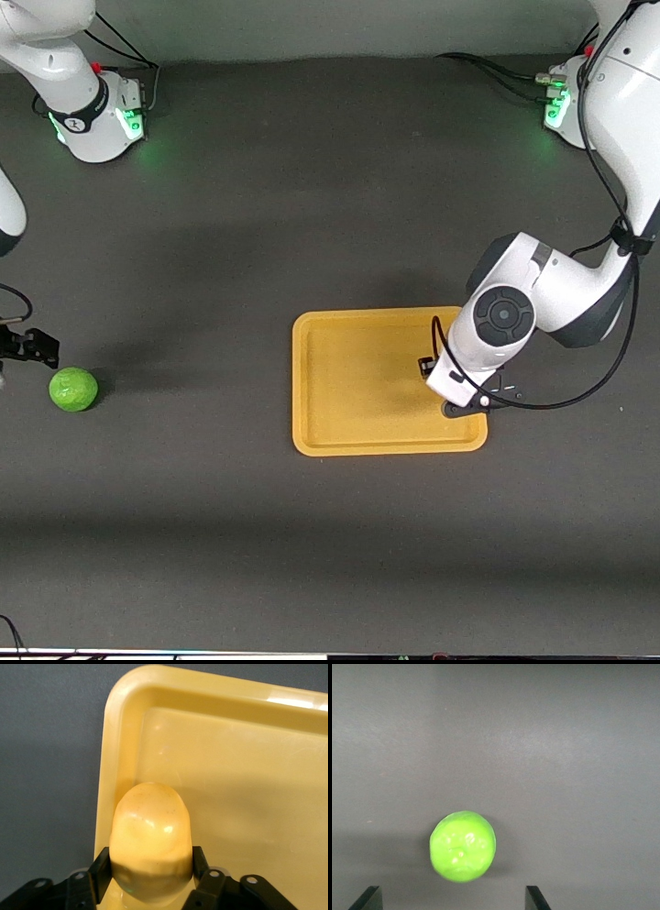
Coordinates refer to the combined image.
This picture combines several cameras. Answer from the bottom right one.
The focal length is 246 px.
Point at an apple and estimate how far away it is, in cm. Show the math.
Position in the image: (463, 846)
Endpoints: (429, 846), (496, 846)
Span in the image = 496 − 429 = 67 px
Physical span ≈ 7.1 cm
Depth = focal length × physical span / span in the image = 246 × 7.1 / 67 = 26.1 cm
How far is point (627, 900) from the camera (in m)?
0.32
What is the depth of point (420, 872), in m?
0.32
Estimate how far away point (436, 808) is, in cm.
31.4
